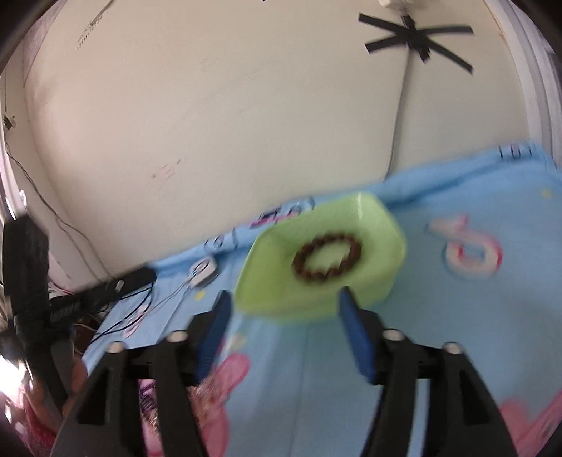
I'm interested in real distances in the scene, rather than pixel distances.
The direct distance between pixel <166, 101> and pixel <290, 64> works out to 8.9 inches.
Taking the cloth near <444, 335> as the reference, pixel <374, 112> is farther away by 5.9 inches.
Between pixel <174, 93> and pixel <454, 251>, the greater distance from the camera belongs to pixel <174, 93>.
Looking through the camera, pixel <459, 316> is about 5.0 inches away.
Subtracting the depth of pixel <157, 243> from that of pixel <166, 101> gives -7.5 inches.
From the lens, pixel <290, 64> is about 10.1 inches away.
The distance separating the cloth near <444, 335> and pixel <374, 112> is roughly 11.7 inches.
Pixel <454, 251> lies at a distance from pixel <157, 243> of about 23.5 inches.
